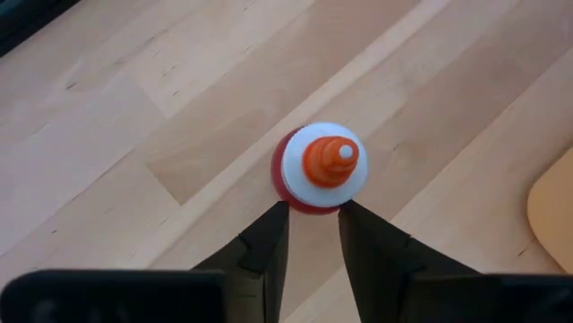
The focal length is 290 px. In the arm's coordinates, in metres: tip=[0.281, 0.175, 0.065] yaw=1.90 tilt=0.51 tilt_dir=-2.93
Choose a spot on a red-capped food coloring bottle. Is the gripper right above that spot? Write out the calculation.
Red-capped food coloring bottle: pixel (319, 165)
Going straight down, the gripper lands at: (315, 214)
Gap right in the image ~ -0.002 m
Gap up in the image ~ 0.015 m
Image right, in the arm's axes = (cos(yaw), sin(yaw)) = (cos(1.90), sin(1.90)) = (-0.323, 0.946)
Image up, in the arm's axes = (-sin(yaw), cos(yaw)) = (-0.946, -0.323)
Move = gap right * image right + gap up * image up = -0.002 * (-0.323, 0.946) + 0.015 * (-0.946, -0.323) = (-0.014, -0.007) m
Goal = tip + move = (0.281, 0.175) + (-0.014, -0.007) = (0.267, 0.168) m
Distance to move = sqrt((-0.014)**2 + (-0.007)**2) = 0.016 m
Lined up (within 0.02 m)? 0.016 < 0.02, so yes
